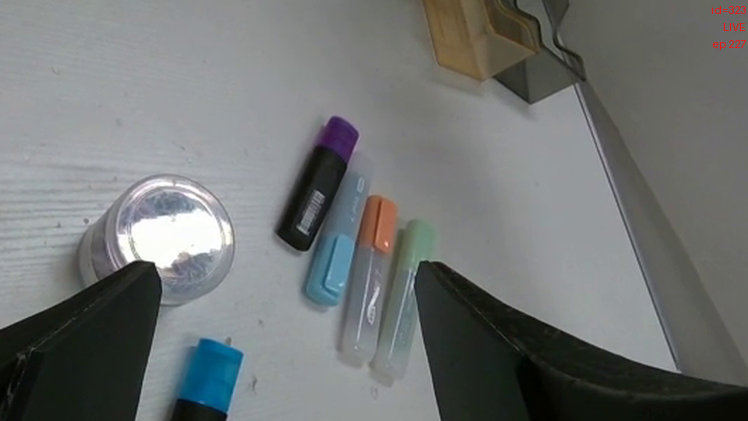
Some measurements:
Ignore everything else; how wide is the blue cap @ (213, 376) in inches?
0.9 inches

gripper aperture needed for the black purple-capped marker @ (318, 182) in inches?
1.0 inches

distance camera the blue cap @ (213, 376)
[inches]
10.8 inches

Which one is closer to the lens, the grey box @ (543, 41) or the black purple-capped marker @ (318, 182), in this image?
The black purple-capped marker

